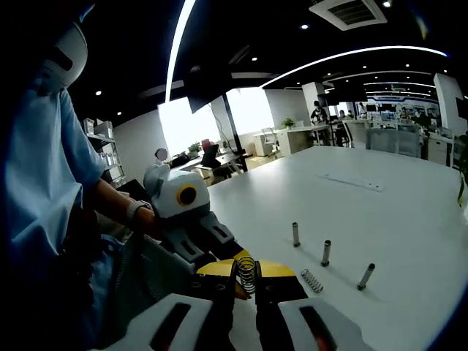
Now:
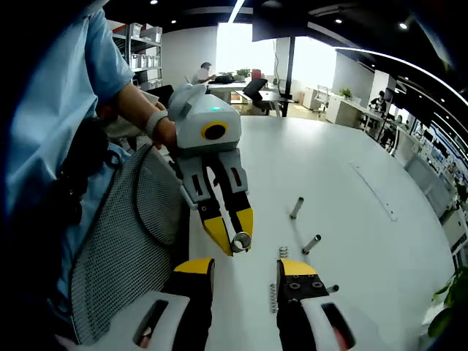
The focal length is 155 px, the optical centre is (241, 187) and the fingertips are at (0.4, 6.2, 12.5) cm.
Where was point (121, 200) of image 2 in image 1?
[129, 285]
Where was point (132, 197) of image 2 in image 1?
[138, 280]
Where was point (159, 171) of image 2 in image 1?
[154, 254]
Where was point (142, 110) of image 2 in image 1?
[120, 203]
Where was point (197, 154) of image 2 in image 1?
[180, 225]
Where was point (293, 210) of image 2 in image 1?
[294, 239]
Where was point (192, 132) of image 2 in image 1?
[169, 201]
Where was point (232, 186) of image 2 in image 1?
[219, 239]
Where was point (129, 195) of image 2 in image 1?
[134, 279]
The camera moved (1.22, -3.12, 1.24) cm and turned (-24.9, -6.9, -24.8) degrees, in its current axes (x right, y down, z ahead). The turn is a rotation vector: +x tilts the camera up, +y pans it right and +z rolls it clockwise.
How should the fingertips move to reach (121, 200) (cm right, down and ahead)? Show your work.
Match in image 1: (129, 285)
Lens distortion: too large to triangulate
Depth by eye ≈ 18.9 cm
Right of the camera ≈ -18.6 cm
Down from the camera ≈ 2.1 cm
Offset = (right, down, depth) - fingertips = (-18.6, 2.1, 18.9) - (0.4, 6.2, 12.5) = (-19.0, -4.1, 6.4) cm
Between the fingers? no
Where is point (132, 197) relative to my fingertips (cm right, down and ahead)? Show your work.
Match in image 1: (138, 280)
Lens distortion: too large to triangulate
Depth by eye ≈ 21.3 cm
Right of the camera ≈ -18.1 cm
Down from the camera ≈ 1.6 cm
Offset = (right, down, depth) - fingertips = (-18.1, 1.6, 21.3) - (0.4, 6.2, 12.5) = (-18.5, -4.6, 8.8) cm
Between the fingers? no
